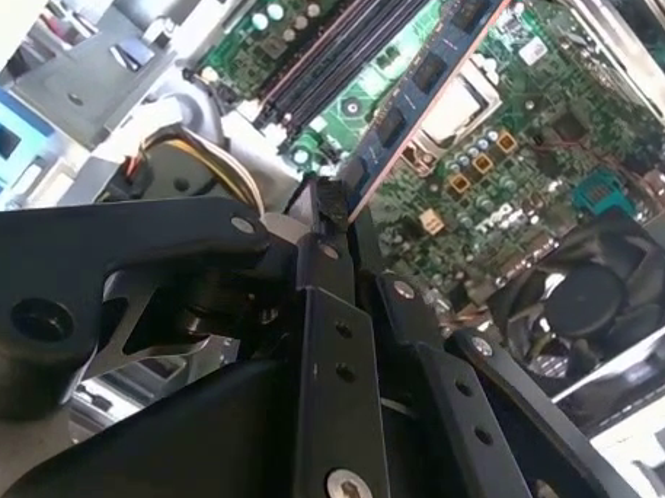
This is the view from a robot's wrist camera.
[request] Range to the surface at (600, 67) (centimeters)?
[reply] Roughly 28.9 centimeters.
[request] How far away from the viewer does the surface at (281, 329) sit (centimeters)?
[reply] About 9.9 centimeters.
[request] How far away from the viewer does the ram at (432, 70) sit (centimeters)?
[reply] Somewhere near 14.4 centimeters.
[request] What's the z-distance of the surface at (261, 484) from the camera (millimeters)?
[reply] Roughly 67 millimeters.
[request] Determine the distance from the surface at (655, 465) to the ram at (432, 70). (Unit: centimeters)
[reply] Somewhere around 52.3 centimeters.
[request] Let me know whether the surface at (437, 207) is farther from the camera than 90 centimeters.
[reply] no
